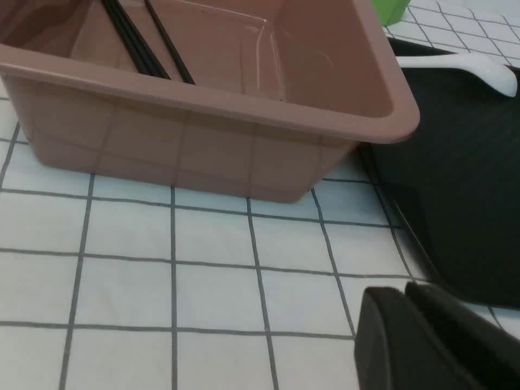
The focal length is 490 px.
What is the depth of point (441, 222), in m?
0.322
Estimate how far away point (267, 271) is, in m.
0.273
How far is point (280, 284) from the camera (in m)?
0.269
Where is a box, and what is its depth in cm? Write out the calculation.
Location: (197, 147)
Edges: (11, 101), (415, 101)
Apparent size = 415 - 11 = 404 px
Real size ≈ 20.4 cm
Distance = focal length * real size / apparent size = 490 * 20.4 / 404 = 24.7 cm
